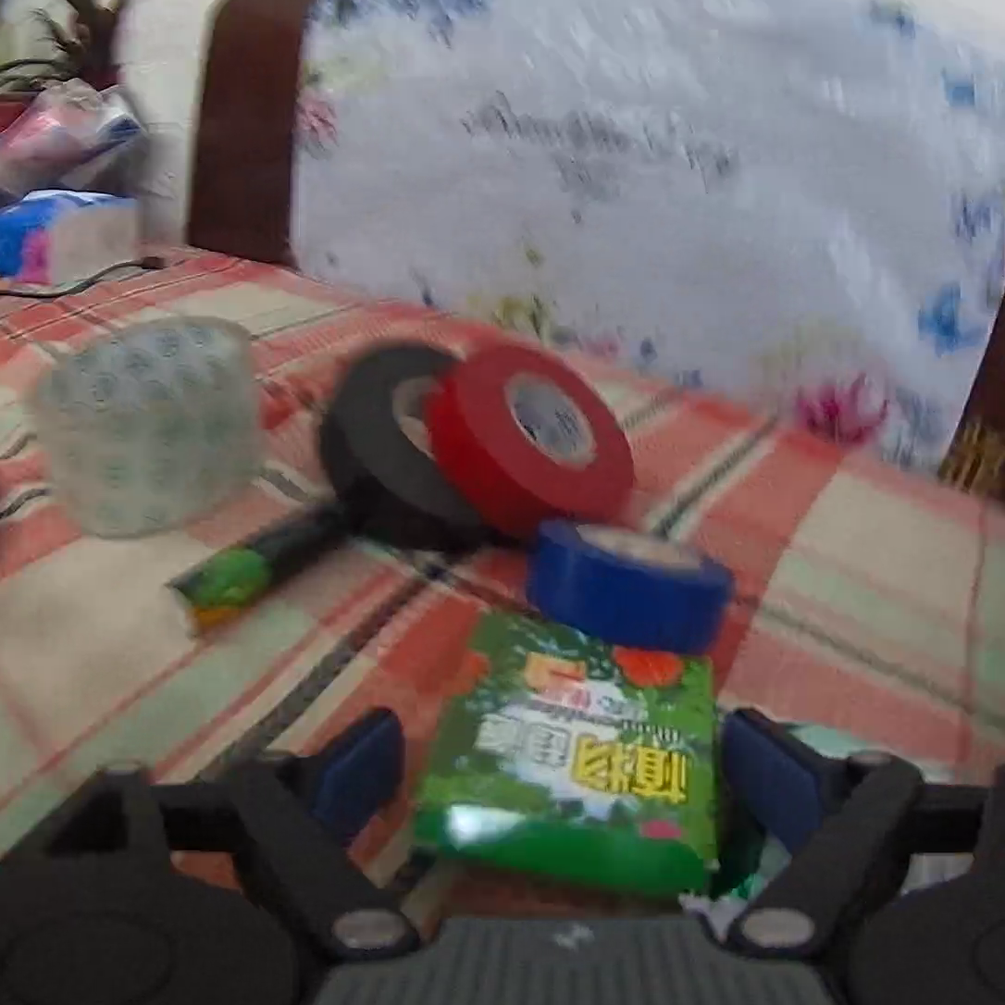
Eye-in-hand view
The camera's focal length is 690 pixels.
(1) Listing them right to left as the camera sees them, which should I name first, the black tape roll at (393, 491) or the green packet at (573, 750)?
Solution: the green packet
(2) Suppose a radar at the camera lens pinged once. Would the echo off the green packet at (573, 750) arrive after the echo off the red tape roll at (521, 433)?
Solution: no
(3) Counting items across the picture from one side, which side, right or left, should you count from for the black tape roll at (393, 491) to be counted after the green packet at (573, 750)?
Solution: right
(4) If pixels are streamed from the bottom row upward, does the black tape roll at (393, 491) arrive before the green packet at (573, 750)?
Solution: no
